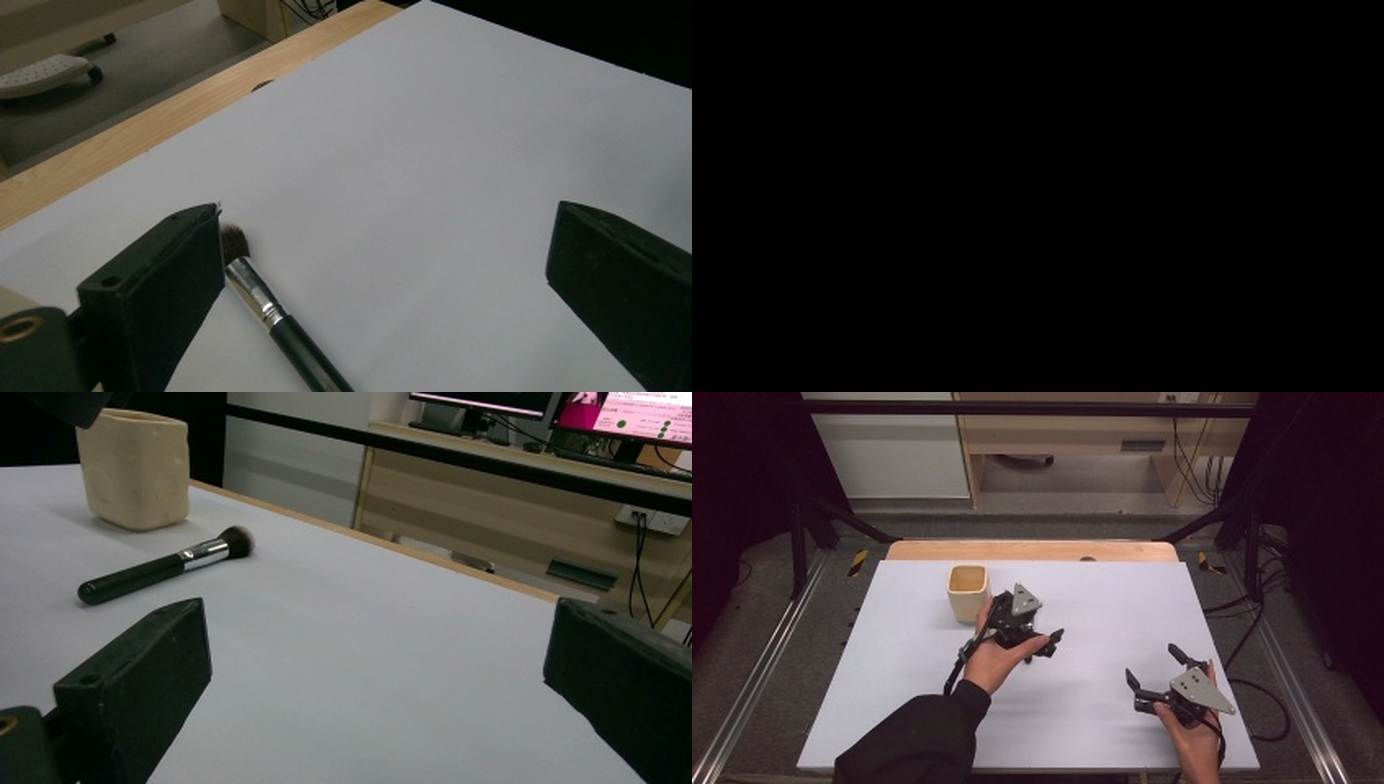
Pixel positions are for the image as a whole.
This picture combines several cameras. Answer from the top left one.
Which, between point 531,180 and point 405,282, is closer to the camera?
point 405,282

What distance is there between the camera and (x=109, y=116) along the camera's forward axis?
4.502 ft

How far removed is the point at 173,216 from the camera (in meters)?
0.087

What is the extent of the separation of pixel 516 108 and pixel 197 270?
0.325 meters

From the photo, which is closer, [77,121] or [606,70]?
[606,70]

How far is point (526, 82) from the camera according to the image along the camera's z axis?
350mm

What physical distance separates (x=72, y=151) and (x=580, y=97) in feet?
1.653

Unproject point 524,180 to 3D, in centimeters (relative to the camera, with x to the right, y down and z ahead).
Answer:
(13.8, -1.2, 27.4)

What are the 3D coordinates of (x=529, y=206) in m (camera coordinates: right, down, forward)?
(0.134, 0.008, 0.258)

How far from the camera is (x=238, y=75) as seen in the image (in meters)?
0.425

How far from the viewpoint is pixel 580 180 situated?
0.269 meters

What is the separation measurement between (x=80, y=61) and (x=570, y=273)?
6.178ft

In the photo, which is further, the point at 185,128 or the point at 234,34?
the point at 234,34

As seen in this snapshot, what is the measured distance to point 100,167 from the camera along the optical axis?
343 mm

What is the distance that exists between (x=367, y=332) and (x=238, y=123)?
0.757ft

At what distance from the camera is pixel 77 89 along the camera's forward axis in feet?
4.963

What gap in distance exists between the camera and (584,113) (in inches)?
12.42
